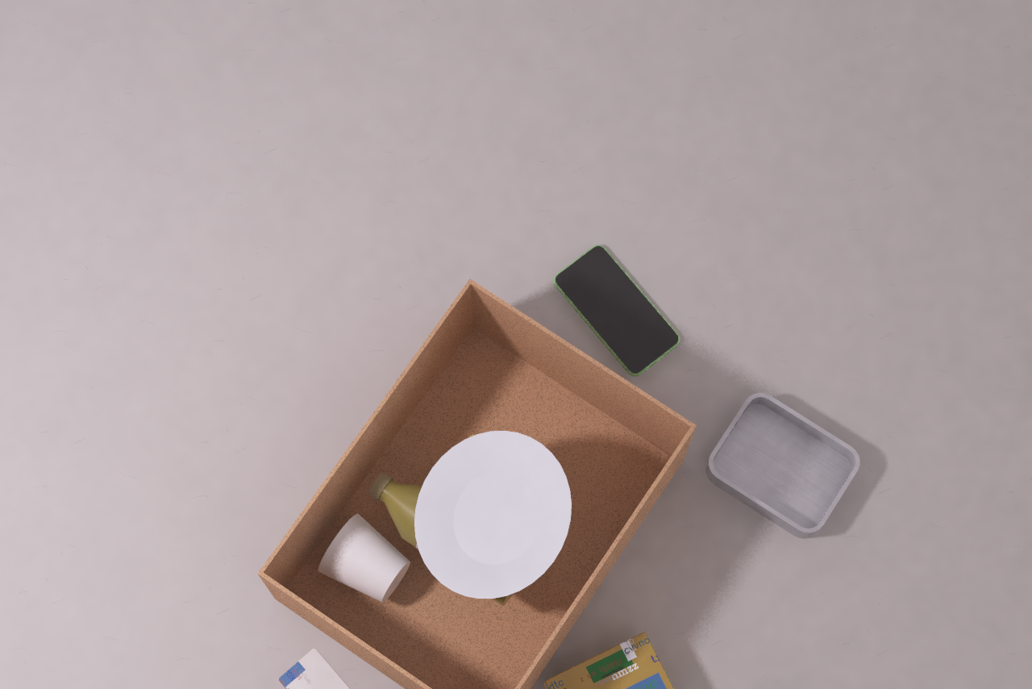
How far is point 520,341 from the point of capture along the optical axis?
2307mm

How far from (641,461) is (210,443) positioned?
0.506 meters

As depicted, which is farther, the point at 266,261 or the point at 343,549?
the point at 266,261

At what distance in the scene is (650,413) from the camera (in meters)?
2.233

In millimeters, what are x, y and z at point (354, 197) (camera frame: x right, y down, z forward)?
(-197, -179, 2432)

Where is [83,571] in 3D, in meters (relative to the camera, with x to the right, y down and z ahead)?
(-0.498, 0.261, 2.301)

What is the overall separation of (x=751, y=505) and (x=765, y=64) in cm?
56.3

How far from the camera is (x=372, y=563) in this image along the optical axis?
87.78 inches

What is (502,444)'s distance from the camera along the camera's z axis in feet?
7.221

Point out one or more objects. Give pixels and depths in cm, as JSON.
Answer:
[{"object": "cup", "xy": [364, 560], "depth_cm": 223.0}, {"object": "tray", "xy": [782, 465], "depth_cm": 233.7}]

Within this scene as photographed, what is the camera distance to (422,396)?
7.707 feet

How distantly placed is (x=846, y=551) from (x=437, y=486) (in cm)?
48.6

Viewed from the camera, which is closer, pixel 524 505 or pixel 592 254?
pixel 524 505

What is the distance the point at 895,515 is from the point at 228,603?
30.63 inches

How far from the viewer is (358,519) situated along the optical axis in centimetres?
225.5

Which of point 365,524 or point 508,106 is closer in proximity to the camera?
point 365,524

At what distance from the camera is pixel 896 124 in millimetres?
2463

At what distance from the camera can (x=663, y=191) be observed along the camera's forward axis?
2.436m
